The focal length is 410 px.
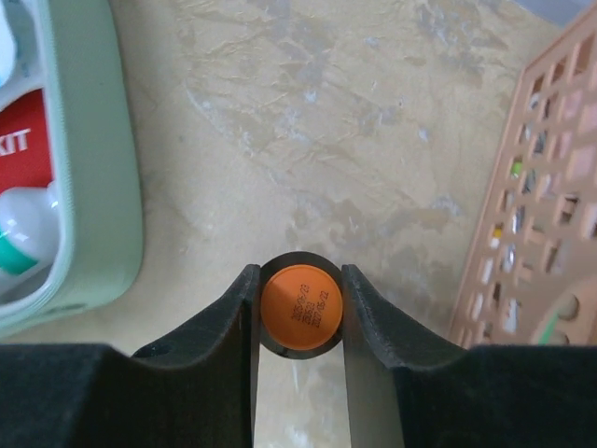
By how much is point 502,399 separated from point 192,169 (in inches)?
9.75

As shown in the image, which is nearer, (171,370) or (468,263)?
(171,370)

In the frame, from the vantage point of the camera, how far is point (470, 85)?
25.8cm

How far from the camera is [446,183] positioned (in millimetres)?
252

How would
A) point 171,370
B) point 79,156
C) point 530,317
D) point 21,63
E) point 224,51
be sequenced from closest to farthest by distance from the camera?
1. point 171,370
2. point 530,317
3. point 79,156
4. point 21,63
5. point 224,51

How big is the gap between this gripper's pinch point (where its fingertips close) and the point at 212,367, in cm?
9.5

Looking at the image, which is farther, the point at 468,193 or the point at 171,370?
the point at 468,193

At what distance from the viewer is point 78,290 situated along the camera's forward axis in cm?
19.3

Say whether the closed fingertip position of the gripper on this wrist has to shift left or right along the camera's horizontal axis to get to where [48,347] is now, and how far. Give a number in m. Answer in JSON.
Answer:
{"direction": "left", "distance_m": 0.023}

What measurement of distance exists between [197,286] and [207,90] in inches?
4.94

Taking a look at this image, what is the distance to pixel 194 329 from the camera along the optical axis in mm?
86

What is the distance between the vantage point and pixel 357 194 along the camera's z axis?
25.4 centimetres

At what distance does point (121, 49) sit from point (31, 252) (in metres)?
0.143

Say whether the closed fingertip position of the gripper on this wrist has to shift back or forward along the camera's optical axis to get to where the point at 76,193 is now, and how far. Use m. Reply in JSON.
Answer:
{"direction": "forward", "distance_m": 0.032}

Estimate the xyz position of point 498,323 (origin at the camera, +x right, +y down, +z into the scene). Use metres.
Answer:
(0.095, 0.047, 0.189)

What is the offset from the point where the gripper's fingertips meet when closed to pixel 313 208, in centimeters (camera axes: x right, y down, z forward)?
(0.8, -2.7, 10.4)

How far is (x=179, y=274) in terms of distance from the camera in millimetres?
253

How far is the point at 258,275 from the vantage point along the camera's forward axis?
0.425 ft

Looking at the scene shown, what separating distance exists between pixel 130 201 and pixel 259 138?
0.285 ft

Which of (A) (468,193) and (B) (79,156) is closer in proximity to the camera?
(B) (79,156)

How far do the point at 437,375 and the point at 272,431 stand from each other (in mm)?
230

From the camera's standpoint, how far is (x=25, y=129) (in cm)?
23.7

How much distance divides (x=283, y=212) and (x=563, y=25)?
0.219m

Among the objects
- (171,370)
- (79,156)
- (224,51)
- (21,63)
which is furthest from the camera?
(224,51)

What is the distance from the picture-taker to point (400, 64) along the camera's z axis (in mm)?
261

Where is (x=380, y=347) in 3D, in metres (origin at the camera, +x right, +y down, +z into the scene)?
(0.015, 0.023, 0.073)

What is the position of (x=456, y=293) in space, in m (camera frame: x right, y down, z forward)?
(0.097, 0.043, 0.245)
